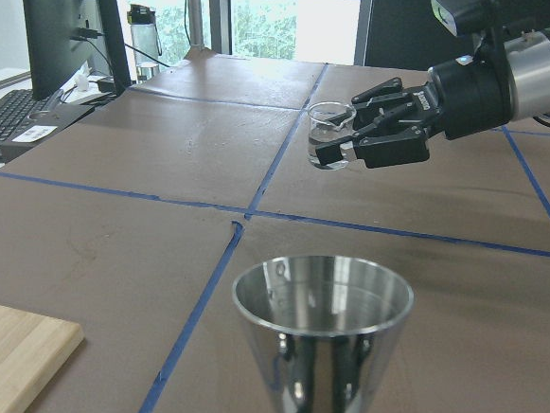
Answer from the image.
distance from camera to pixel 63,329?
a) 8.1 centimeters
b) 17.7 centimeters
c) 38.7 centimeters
c
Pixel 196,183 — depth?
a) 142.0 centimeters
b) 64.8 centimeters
b
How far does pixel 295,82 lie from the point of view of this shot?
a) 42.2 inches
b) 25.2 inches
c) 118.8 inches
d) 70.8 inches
a
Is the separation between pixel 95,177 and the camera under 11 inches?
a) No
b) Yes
a
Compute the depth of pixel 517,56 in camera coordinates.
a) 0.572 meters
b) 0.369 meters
b
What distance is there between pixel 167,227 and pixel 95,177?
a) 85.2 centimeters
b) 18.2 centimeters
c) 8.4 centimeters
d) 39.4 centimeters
b
